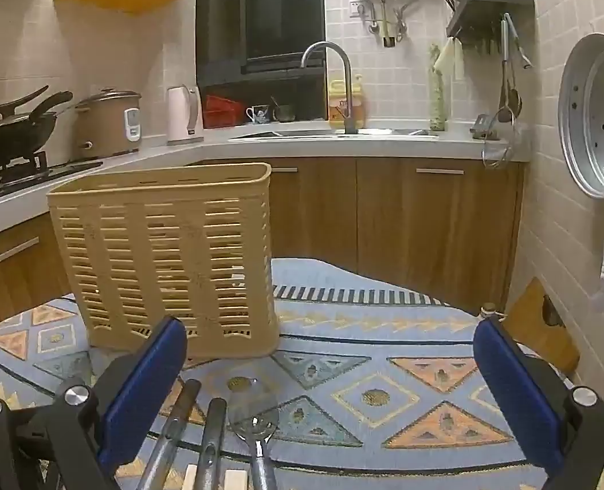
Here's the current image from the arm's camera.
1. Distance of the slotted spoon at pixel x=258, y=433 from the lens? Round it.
That's 8 inches.
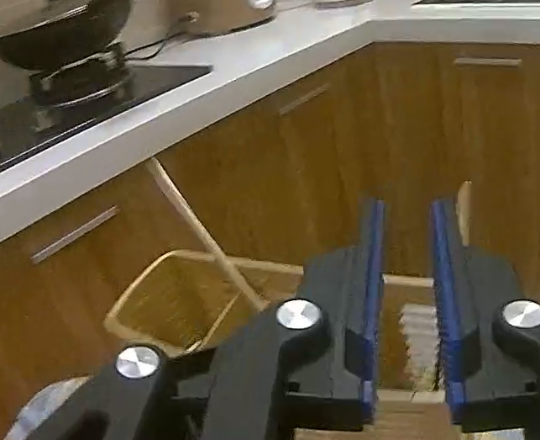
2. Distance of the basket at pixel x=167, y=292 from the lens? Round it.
That's 12 inches.
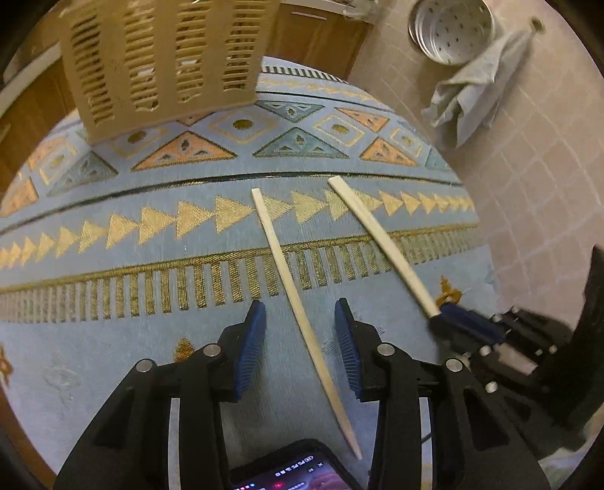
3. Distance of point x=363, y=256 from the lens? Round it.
That's 7 inches.
